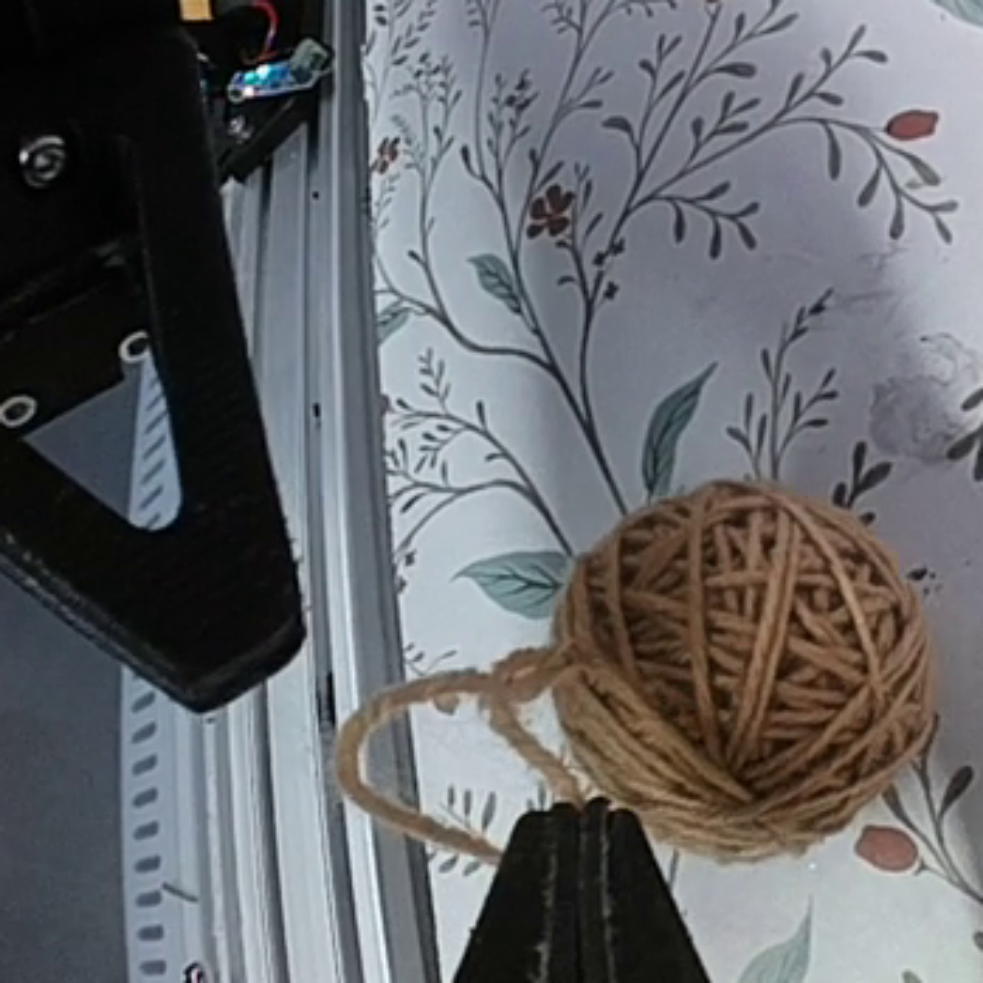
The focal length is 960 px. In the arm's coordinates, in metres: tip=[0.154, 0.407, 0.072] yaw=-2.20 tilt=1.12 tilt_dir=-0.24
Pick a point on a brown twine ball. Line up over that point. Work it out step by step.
Brown twine ball: at (739, 677)
Where the gripper would land: (710, 847)
Offset right in the image ≈ 0.011 m
Offset up in the image ≈ 0.020 m
Image right, in the arm's axes = (cos(yaw), sin(yaw)) = (cos(-2.20), sin(-2.20)) = (-0.589, -0.808)
Image up, in the arm's axes = (-sin(yaw), cos(yaw)) = (0.808, -0.589)
Move = offset right × image right + offset up × image up = 0.011 × (-0.589, -0.808) + 0.020 × (0.808, -0.589) = (0.010, -0.021) m
New position = tip + move = (0.154, 0.407) + (0.010, -0.021) = (0.164, 0.386) m
Distance to move = √(0.010² + (-0.021)²) = 0.023 m
Lined up before moving (within 0.02 m)? 0.023 ≥ 0.02, so no
